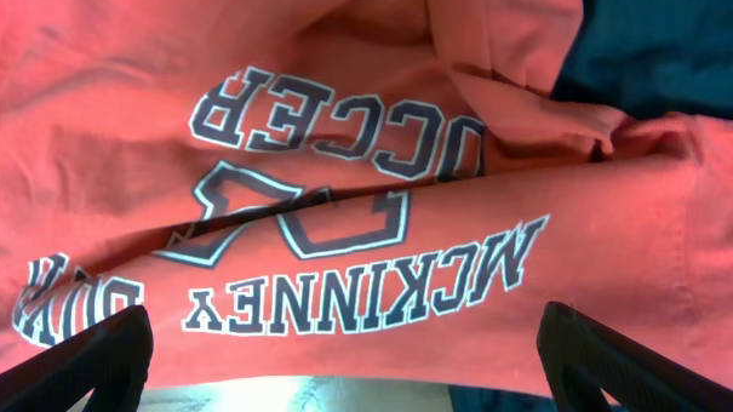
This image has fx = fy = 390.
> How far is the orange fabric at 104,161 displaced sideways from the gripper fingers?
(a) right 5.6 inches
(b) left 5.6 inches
(b)
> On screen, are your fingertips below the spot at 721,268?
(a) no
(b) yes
(b)
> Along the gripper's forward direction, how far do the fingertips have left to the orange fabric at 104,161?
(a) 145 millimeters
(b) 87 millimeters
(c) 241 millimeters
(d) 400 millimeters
(a)
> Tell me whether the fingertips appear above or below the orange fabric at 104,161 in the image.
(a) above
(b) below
(b)
